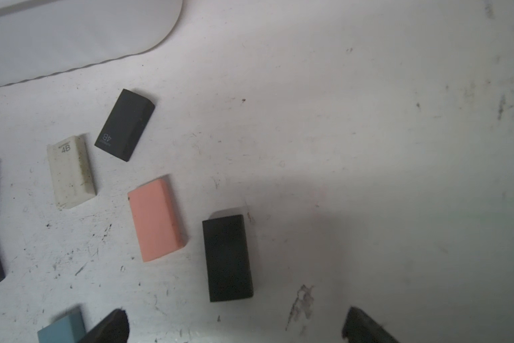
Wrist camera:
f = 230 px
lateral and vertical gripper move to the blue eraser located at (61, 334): Left by 11 centimeters / down by 5 centimeters.
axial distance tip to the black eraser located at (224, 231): 5 centimeters.
